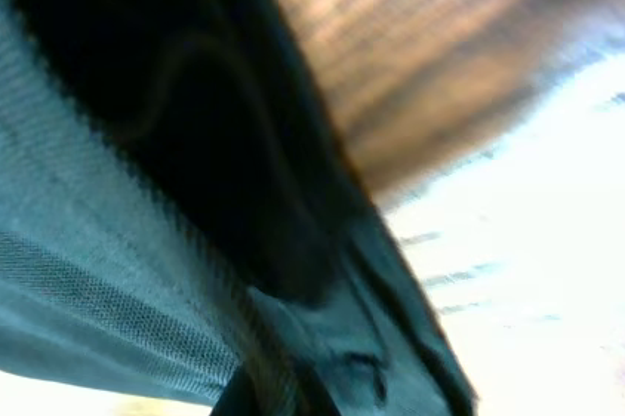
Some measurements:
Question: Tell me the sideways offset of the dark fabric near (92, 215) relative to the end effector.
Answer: Left by 1.7 inches

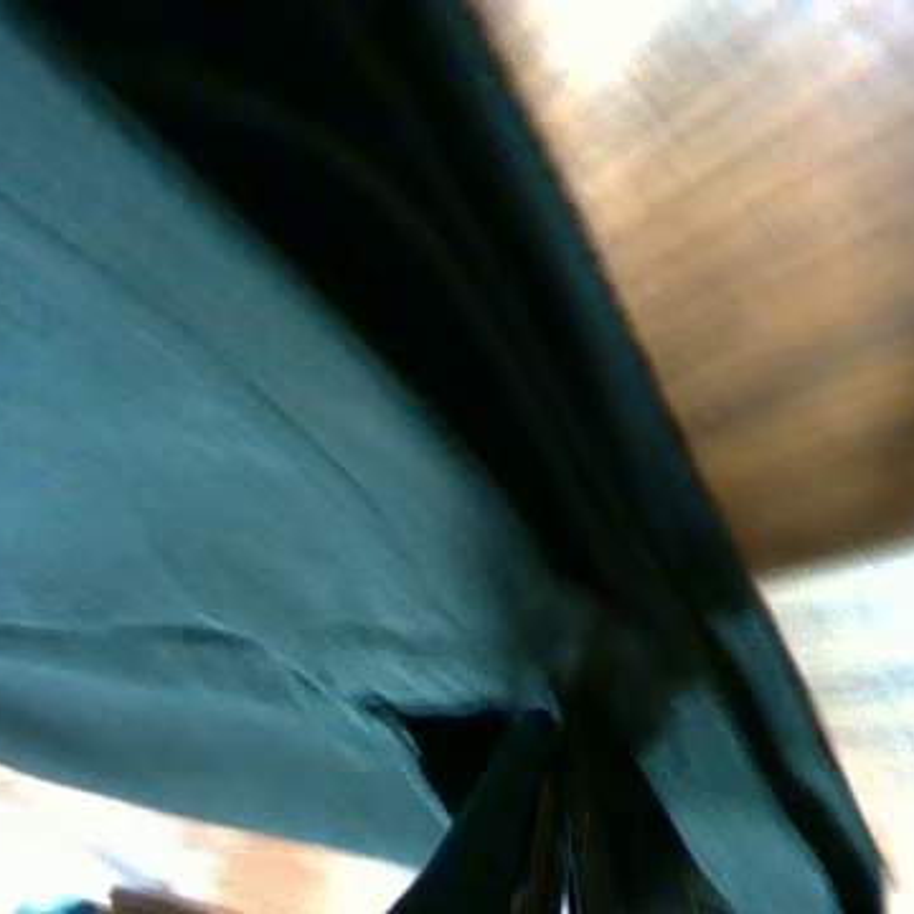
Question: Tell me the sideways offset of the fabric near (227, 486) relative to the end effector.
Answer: Left by 1.8 inches

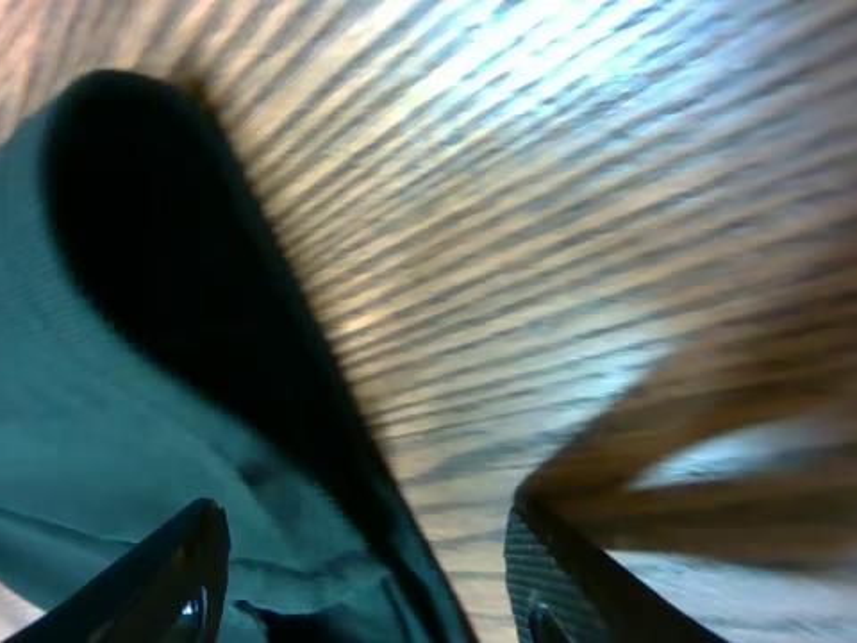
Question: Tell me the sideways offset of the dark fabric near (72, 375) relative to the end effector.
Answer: Left by 2.4 inches

